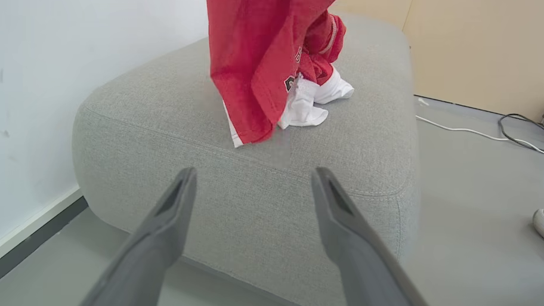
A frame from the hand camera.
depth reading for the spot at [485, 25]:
45.5 inches
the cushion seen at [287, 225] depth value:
14.5 inches
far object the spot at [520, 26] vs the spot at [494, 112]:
the spot at [494, 112]
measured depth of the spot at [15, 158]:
18.4 inches
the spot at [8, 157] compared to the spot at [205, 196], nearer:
the spot at [205, 196]
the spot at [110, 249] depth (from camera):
22.6 inches
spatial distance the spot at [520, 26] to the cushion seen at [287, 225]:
52.7 inches
